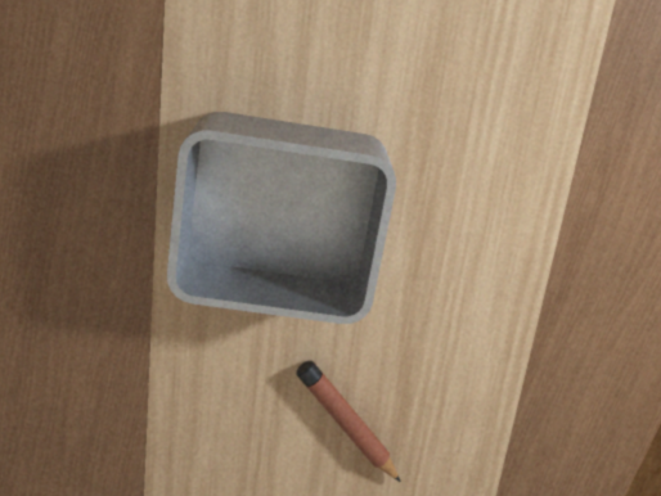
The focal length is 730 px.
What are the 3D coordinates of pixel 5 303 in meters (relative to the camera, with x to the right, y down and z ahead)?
(-0.201, 0.034, 0.456)

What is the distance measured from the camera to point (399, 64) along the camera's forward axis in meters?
0.41

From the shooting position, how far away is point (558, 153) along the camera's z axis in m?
0.43

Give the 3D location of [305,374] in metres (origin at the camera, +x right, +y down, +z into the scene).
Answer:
(-0.016, 0.079, 0.462)

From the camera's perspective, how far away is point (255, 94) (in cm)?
41.1

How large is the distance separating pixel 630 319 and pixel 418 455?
0.17 metres

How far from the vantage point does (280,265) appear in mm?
446

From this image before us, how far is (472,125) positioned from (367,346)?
155mm

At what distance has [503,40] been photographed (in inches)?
15.85

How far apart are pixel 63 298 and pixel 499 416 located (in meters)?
0.29

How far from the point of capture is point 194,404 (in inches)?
19.09

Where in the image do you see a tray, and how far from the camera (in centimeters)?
(279, 217), 43.5 centimeters

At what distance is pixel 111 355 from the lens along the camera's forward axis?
1.545ft

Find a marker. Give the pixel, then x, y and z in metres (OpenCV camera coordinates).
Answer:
(346,416), at (0.010, 0.109, 0.475)

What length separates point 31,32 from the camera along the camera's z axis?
15.62 inches
